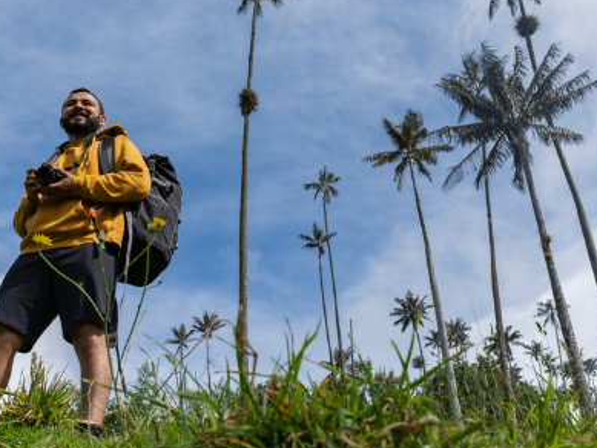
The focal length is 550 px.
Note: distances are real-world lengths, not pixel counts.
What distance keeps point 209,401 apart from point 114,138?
2.51 meters

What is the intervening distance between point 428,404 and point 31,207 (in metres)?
2.83

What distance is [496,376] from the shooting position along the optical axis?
2532 millimetres

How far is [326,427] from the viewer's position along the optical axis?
126cm

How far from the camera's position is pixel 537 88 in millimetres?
29306

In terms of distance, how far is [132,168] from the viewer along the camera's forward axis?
3.21 metres

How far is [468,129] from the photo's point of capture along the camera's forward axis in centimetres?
3067

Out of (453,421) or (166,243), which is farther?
(166,243)

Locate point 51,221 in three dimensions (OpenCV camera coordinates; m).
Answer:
(-1.42, -0.01, 3.05)

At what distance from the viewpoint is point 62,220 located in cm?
301

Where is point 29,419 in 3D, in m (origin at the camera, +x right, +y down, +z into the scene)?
(-1.34, 0.97, 2.66)

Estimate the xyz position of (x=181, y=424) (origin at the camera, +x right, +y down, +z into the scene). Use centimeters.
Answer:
(-32, 55, 151)

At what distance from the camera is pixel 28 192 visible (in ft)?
10.3

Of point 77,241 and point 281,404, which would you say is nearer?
point 281,404

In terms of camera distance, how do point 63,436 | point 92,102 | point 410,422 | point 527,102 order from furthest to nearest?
point 527,102 > point 92,102 > point 63,436 > point 410,422

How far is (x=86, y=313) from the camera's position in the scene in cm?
280

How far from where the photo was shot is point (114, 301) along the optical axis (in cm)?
297

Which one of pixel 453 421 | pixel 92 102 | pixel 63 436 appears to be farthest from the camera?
pixel 92 102

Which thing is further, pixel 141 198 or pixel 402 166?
pixel 402 166

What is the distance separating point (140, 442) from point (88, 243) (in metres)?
1.51

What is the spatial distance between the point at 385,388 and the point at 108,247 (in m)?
2.13

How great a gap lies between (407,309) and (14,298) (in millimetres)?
51348

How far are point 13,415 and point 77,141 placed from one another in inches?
71.1
